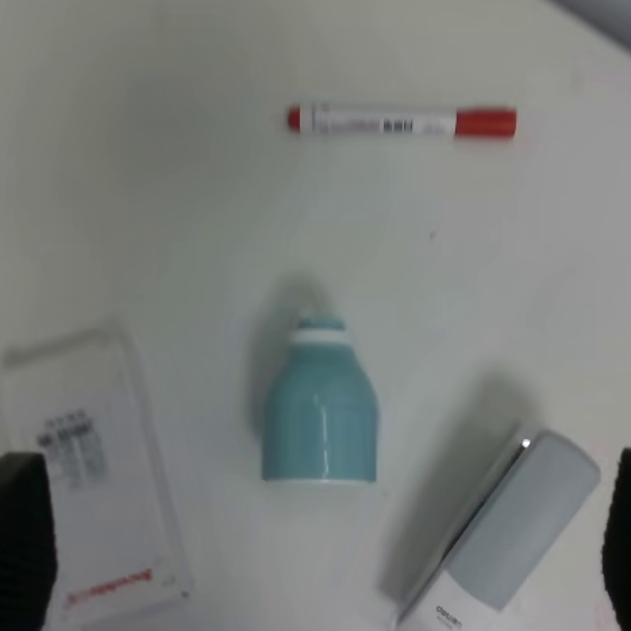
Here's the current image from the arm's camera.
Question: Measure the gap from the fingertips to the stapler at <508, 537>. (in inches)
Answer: 11.9

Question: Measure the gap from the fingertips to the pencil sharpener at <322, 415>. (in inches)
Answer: 10.4

